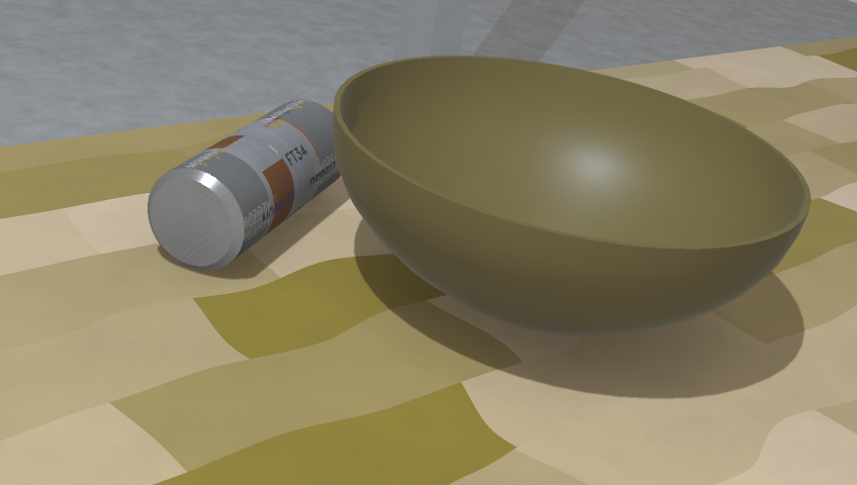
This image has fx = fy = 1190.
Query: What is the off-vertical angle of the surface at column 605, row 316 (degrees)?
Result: Approximately 38 deg
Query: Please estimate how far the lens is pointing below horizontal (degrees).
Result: Approximately 26 deg
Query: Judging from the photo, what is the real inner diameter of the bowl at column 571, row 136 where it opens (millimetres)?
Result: Approximately 231 millimeters
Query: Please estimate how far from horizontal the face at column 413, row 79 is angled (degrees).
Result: Approximately 82 deg
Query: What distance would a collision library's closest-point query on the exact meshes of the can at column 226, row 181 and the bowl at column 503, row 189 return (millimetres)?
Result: Approximately 25 millimeters
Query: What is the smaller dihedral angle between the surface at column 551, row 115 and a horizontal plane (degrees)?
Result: Approximately 65 deg
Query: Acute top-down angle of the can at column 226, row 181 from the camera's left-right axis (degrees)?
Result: Approximately 70 deg
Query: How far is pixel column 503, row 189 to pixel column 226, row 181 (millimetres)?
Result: Approximately 183 millimeters
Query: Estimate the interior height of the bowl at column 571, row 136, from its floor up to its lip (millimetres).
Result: Approximately 82 millimeters
